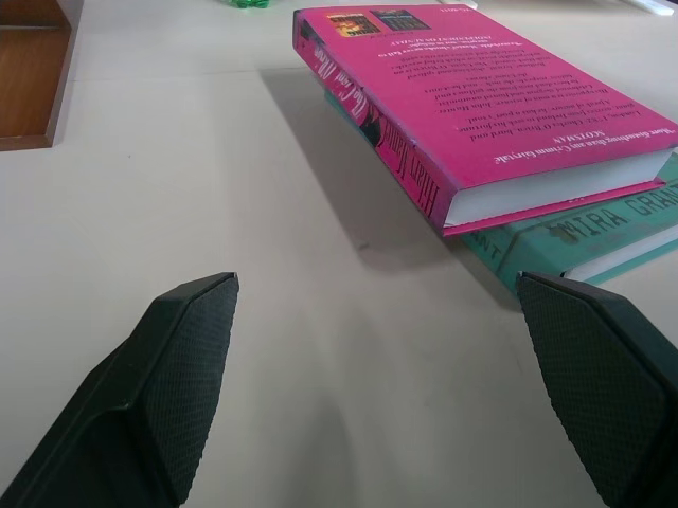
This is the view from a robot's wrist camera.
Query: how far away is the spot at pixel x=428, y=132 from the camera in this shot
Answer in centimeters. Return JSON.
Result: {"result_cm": 19.2}
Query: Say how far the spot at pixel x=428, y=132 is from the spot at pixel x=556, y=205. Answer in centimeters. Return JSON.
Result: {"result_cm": 7.5}
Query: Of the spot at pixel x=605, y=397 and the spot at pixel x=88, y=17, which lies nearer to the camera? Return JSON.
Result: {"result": "spot at pixel x=605, y=397"}
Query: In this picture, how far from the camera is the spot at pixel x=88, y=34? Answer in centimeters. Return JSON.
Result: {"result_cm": 35.9}
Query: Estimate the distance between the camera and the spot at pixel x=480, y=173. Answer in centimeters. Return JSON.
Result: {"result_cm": 17.5}
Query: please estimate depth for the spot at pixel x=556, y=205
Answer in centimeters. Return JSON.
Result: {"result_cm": 20.5}
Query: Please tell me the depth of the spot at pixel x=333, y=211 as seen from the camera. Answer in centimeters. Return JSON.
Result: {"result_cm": 23.4}
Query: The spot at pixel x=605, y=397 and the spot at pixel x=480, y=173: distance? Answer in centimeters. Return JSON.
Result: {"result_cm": 12.3}
